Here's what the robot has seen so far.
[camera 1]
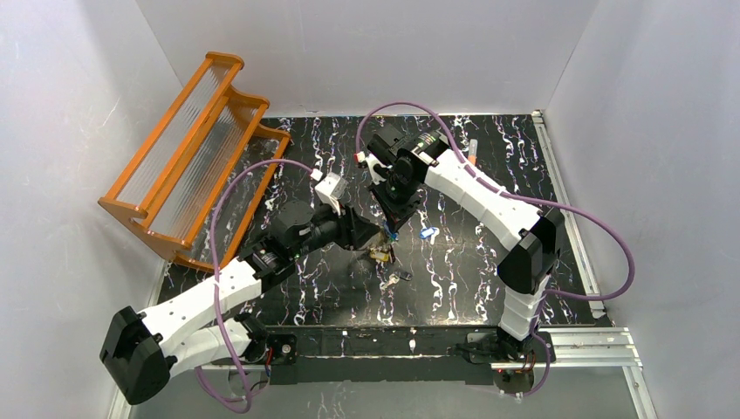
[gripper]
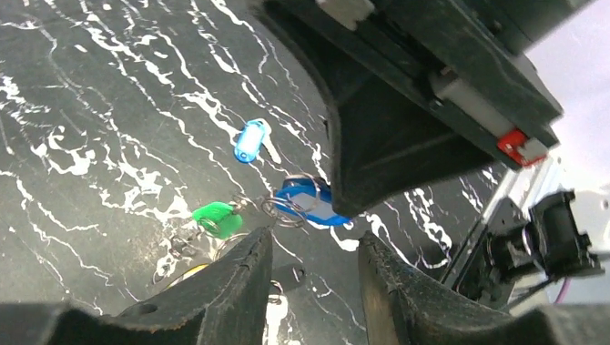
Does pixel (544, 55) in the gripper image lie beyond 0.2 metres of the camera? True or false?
True.

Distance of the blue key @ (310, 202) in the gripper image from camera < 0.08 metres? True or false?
False.

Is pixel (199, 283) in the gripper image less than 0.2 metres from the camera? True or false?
True.

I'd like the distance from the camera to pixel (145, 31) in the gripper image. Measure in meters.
0.404 metres.

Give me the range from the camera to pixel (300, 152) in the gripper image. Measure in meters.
0.427 metres.

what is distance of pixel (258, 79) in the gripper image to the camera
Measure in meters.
0.444 metres.

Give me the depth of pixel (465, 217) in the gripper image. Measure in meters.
0.503 metres.

